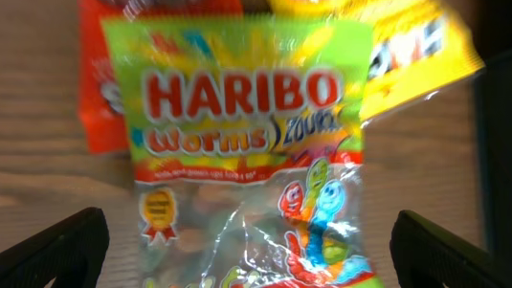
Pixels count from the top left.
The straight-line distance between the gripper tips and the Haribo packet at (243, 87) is 3 inches.
